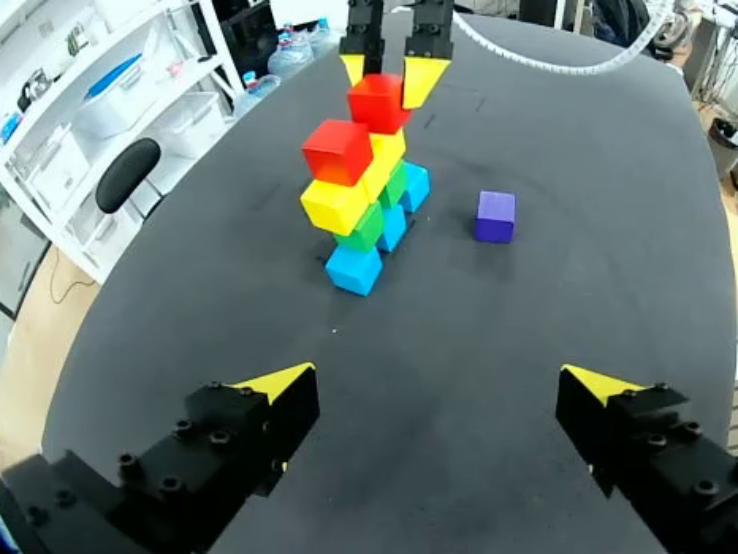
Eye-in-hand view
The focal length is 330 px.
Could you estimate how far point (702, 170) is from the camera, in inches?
9.7 in
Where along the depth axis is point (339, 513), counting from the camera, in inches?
7.4 in
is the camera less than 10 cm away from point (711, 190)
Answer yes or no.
no
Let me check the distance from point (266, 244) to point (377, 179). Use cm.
14.5 cm
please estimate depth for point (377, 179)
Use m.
0.224 m
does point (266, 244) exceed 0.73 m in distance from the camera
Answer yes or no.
no
